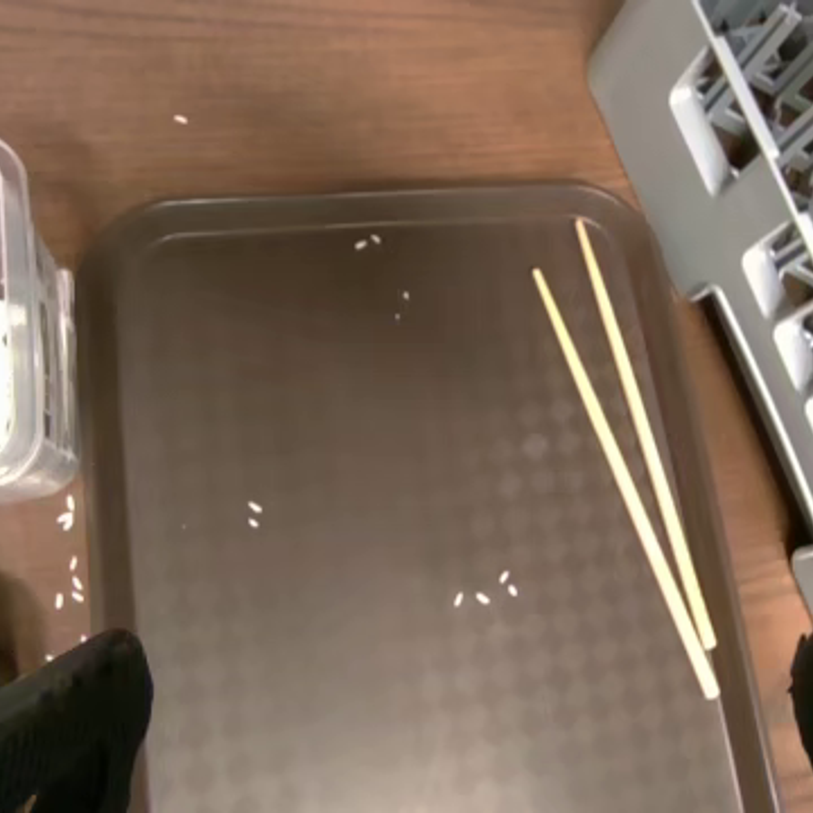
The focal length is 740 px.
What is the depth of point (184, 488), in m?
0.337
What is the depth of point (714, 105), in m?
0.366
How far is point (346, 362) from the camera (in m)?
0.367
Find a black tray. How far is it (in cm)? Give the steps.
Location: (312, 396)
Opposite edges: (92, 522), (710, 495)
Size in the image = sqrt((710 - 92)^2 + (522 - 495)^2) = 619 px
Real size: about 30.1 cm
Depth = focal length * real size / size in the image = 740 * 30.1 / 619 = 36.0 cm
